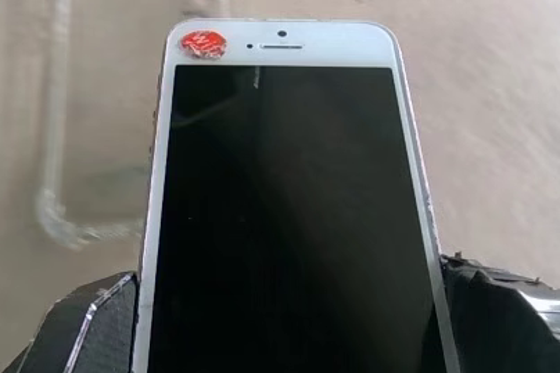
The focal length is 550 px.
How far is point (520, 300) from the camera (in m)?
0.08
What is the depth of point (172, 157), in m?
0.11
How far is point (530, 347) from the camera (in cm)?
7.2
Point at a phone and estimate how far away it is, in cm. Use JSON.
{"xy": [293, 272], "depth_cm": 9.8}
